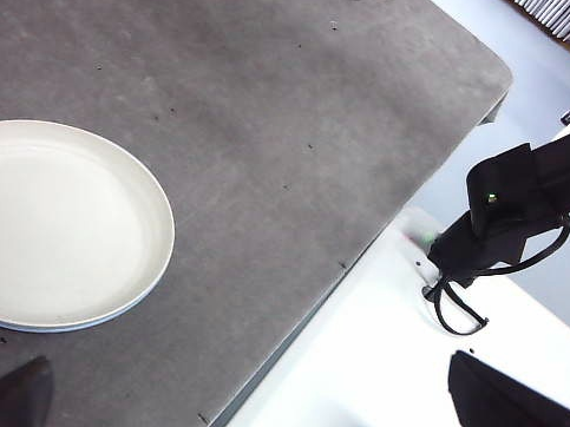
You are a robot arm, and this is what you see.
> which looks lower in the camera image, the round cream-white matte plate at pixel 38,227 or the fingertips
The fingertips are lower in the camera image.
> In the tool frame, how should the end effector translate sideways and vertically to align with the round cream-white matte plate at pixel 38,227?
Go 182 mm left and 77 mm down.
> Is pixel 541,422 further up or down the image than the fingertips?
In the image, pixel 541,422 appears further down.
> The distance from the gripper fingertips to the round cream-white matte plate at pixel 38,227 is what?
I'd put it at 379 mm.
